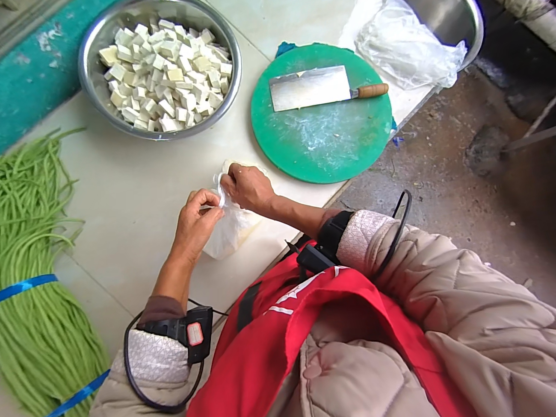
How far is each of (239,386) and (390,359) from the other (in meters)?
0.115

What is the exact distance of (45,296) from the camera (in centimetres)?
54.8

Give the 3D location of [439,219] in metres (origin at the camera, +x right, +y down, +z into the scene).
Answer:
(0.998, 0.068, 1.479)

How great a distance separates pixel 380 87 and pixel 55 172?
0.932 meters

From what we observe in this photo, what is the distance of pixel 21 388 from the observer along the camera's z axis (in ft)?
1.660

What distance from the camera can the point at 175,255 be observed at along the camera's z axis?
0.373 meters

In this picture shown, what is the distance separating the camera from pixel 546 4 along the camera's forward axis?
1.288m

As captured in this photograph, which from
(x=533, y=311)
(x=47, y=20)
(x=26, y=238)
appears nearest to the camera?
(x=533, y=311)

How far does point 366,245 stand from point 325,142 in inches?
17.93

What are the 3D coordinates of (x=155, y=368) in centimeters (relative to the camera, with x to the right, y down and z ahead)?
(-15.3, 20.0, 29.8)

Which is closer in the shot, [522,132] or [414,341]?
[414,341]

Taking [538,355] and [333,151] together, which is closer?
[538,355]

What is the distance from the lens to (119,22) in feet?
2.022

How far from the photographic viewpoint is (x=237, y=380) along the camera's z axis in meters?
0.188

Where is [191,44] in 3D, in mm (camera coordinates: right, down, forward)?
(-207, -392, 570)

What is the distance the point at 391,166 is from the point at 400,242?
52.70 inches

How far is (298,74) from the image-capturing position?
69.6 centimetres

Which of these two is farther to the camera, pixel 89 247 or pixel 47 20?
pixel 89 247

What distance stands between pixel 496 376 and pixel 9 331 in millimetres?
805

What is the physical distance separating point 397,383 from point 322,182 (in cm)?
57.4

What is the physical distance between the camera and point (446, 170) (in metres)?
1.519

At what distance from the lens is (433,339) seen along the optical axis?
0.191 meters

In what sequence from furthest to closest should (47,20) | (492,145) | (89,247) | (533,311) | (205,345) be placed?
(492,145), (89,247), (47,20), (205,345), (533,311)
